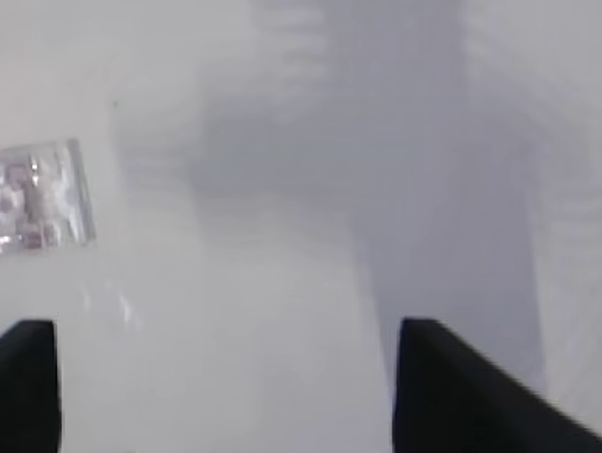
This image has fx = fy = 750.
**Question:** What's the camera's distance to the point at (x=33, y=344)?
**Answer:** 10.4 centimetres

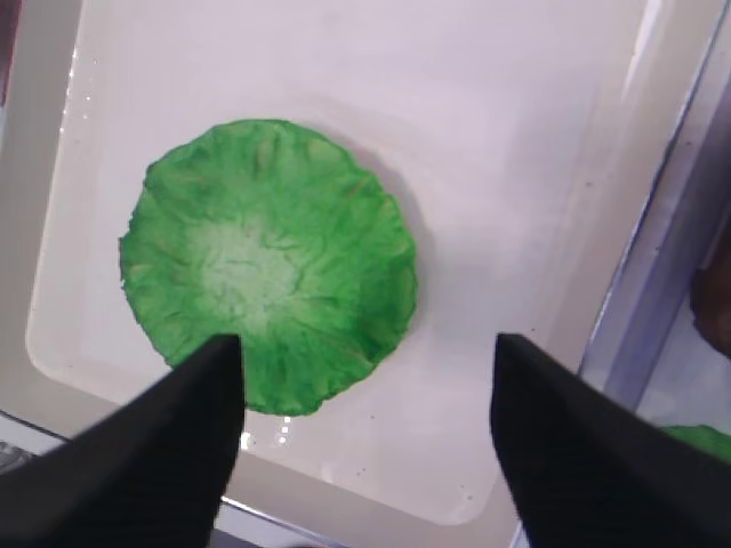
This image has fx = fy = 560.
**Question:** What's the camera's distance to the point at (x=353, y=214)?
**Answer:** 21.4 centimetres

